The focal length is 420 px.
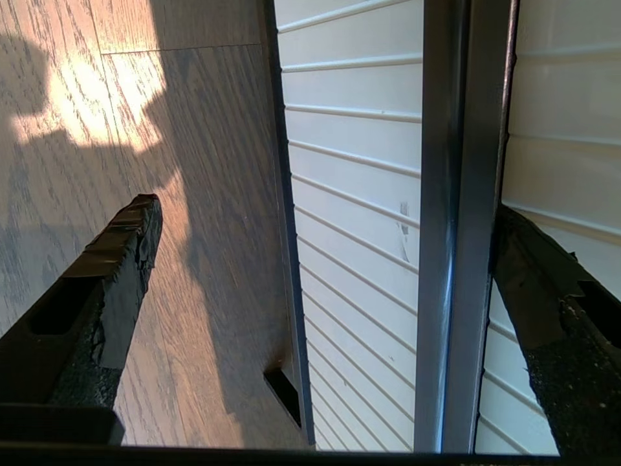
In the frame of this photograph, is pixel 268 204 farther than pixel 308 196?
Yes

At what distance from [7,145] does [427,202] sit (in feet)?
0.970

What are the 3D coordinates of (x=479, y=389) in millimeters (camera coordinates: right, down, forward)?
(61, 56, 154)

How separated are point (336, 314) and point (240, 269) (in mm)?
163

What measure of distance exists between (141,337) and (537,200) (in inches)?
13.80

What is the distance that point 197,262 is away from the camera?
378 millimetres

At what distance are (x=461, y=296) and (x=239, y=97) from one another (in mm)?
273

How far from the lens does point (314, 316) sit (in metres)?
0.295

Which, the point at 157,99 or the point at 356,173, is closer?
the point at 356,173

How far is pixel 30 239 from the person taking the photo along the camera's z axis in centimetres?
30.5

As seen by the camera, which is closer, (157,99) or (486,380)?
(486,380)

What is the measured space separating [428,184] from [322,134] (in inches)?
3.68

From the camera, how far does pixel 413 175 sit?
16.4 cm

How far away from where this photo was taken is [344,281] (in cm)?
24.1

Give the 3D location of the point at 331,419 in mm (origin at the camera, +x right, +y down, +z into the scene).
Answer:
(15, 140, 314)

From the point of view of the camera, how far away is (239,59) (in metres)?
0.340

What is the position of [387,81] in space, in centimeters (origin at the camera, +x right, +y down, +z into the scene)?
(2.9, -5.9, 16.4)

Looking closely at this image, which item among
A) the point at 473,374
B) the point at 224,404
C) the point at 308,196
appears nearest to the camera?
the point at 473,374

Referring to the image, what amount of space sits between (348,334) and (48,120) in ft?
0.851

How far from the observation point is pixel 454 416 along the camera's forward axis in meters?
0.162

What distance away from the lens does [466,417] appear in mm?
158

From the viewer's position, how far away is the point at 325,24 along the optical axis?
0.632 ft

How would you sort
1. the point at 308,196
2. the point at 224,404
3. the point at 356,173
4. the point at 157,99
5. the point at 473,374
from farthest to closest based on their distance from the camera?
1. the point at 224,404
2. the point at 157,99
3. the point at 308,196
4. the point at 356,173
5. the point at 473,374
